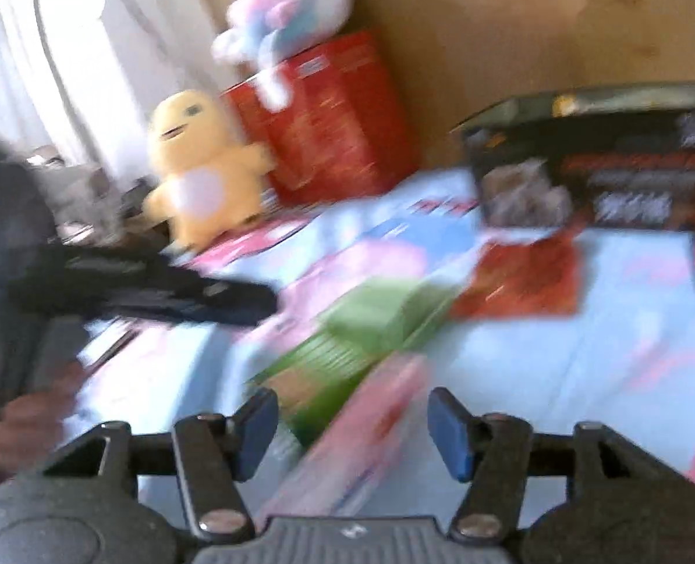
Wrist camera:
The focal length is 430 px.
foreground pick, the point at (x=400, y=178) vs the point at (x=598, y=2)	The point at (x=598, y=2)
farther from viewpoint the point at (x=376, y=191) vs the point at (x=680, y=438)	The point at (x=376, y=191)
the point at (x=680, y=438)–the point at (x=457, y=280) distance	0.180 m
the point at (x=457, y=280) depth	0.278 m
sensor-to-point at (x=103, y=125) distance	0.861 m
